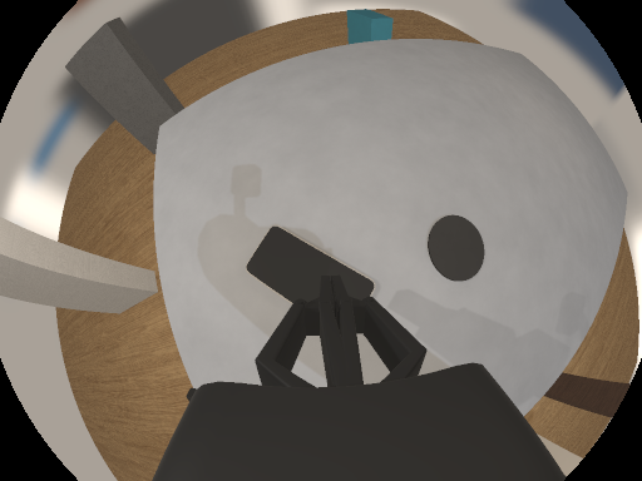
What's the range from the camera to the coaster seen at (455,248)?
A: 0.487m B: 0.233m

B

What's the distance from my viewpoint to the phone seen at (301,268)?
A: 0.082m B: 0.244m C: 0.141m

B

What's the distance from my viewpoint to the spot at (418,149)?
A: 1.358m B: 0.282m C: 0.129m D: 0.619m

B

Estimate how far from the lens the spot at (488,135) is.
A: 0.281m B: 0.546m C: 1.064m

A

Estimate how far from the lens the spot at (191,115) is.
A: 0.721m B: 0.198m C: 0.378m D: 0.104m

C

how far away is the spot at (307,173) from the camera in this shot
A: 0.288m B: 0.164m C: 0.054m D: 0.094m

A

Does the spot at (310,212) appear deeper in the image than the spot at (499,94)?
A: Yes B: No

B

